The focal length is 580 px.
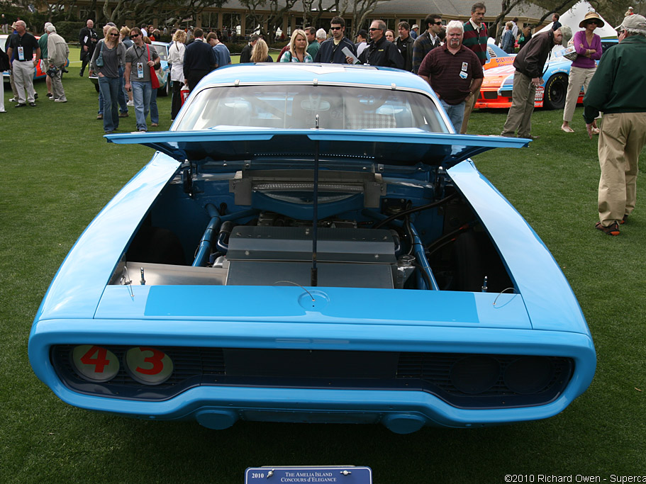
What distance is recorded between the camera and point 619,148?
15.9ft

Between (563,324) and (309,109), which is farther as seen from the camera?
(309,109)

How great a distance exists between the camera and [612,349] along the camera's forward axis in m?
3.14

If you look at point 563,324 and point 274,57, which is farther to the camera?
point 274,57

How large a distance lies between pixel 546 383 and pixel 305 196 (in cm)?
142

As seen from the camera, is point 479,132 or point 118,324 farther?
point 479,132

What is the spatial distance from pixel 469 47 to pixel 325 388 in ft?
24.1

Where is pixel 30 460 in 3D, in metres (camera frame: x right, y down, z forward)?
(-1.12, 0.83, 2.20)

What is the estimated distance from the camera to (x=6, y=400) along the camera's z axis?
2.55 metres

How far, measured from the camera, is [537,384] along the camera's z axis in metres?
1.96

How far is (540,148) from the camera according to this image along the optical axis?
27.5 feet

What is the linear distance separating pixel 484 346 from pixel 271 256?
3.15 ft

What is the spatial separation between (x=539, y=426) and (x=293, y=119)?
6.22 ft

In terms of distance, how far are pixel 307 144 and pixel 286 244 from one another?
0.44 meters

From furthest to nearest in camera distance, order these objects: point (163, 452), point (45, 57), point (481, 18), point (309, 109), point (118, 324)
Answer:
point (45, 57)
point (481, 18)
point (309, 109)
point (163, 452)
point (118, 324)

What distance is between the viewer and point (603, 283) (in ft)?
13.1

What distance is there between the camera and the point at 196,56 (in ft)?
28.8

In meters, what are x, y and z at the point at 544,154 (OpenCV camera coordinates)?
(3.03, -1.19, 8.03)

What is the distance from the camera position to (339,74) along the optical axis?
333 centimetres

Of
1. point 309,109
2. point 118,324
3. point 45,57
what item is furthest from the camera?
point 45,57

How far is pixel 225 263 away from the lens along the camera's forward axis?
92.7 inches

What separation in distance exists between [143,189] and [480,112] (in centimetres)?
897

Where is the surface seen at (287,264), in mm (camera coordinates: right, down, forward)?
(-144, 92, 2349)
